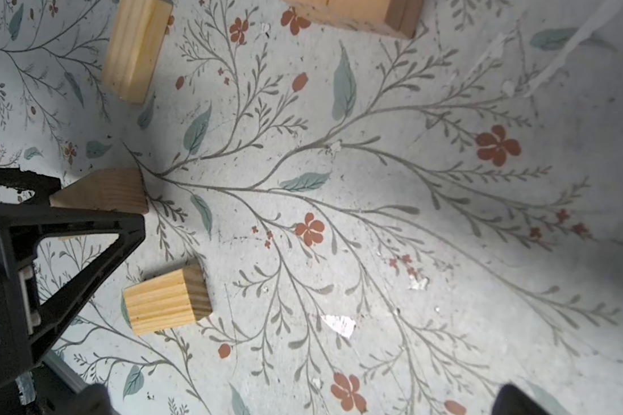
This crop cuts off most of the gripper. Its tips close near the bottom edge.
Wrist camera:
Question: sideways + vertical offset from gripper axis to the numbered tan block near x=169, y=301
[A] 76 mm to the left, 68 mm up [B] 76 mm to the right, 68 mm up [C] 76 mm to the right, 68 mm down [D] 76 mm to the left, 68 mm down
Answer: [D]

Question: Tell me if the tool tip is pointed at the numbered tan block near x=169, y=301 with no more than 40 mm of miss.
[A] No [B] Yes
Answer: [A]

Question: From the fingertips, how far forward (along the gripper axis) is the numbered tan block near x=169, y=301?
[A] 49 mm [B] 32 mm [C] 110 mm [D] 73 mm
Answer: [C]

